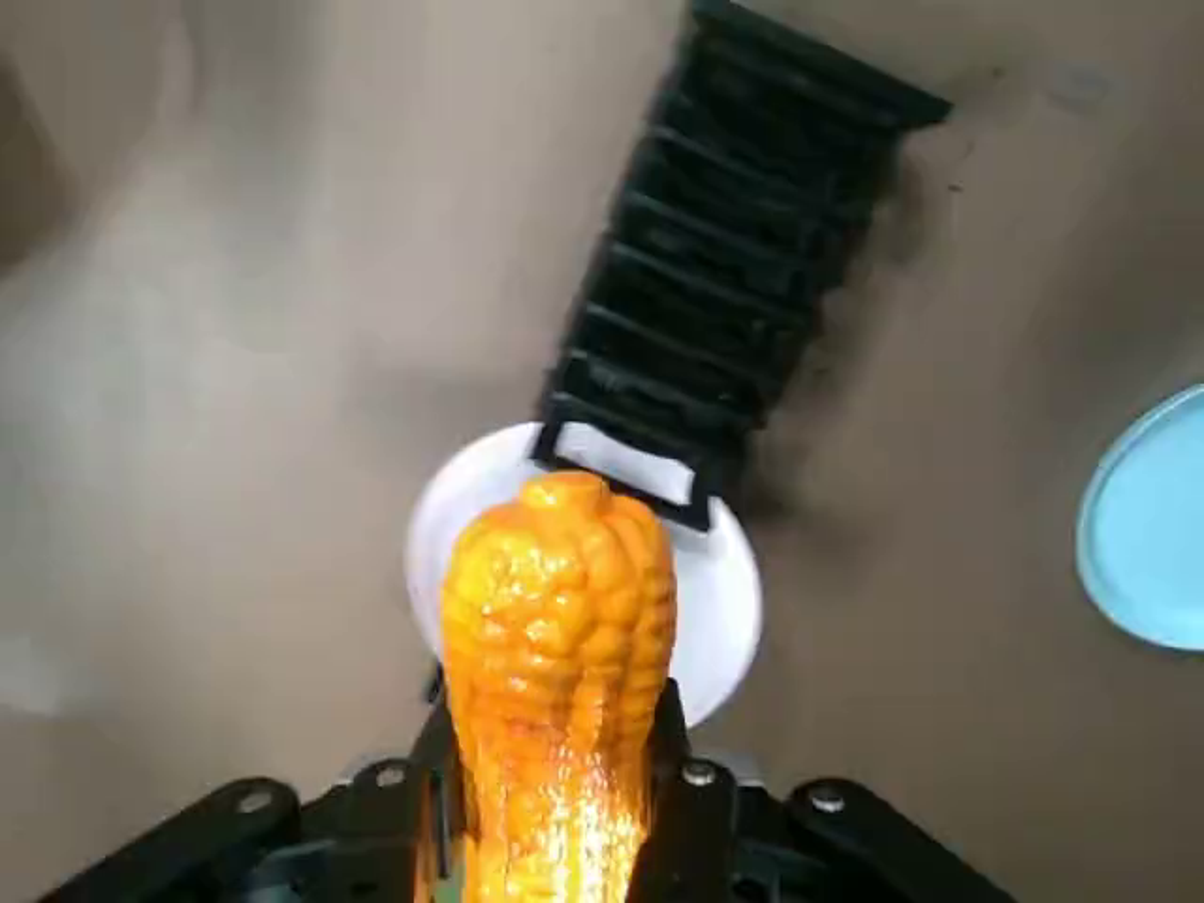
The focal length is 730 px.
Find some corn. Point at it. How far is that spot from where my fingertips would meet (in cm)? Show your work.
Where the fingertips would meet: pixel (564, 710), depth ≈ 15.6 cm
Corn: pixel (557, 584), depth ≈ 11.4 cm
Forward = object depth - fingertip depth = 11.4 - 15.6 = -4.2 cm
Right of the fingertips ≈ 0.1 cm
Down from the fingertips ≈ -3.4 cm
Total distance = √(forward² + right² + down²) = √((-4.2)² + 0.1² + (-3.4)²) = 5.4 cm
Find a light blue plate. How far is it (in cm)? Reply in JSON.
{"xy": [1142, 503], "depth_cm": 43.1}
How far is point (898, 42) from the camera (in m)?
0.354
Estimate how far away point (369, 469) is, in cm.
46.4
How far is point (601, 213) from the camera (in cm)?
39.3
